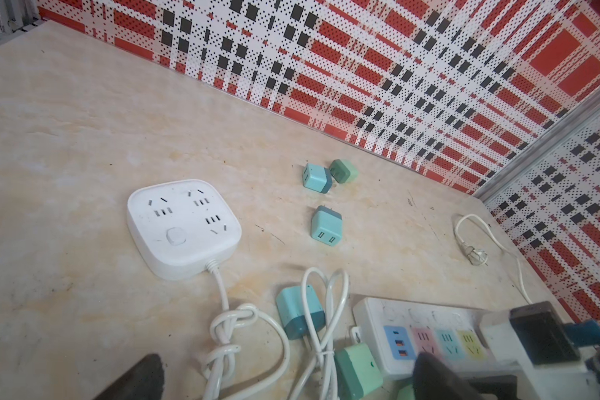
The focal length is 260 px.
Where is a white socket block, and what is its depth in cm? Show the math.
Pixel: (184, 226)
Opposite edges: (164, 183), (204, 269)
Size in the image = √((204 - 164)² + (269 - 183)²) = 95 px
Physical size ≈ 10.0 cm
Distance = focal length × physical size / size in the image = 260 × 10.0 / 95 = 27.4 cm
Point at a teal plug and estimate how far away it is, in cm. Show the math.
Pixel: (326, 226)
Opposite edges: (312, 219), (342, 232)
Size in the image = √((342 - 312)² + (232 - 219)²) = 33 px
Physical size ≈ 4.6 cm
Distance = focal length × physical size / size in the image = 260 × 4.6 / 33 = 36.2 cm
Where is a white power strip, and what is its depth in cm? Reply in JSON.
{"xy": [402, 329], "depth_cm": 29.8}
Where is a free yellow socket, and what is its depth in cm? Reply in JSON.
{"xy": [470, 342], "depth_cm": 33.6}
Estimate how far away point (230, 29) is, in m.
0.51
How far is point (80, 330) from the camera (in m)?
0.20
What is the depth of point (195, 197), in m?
0.29
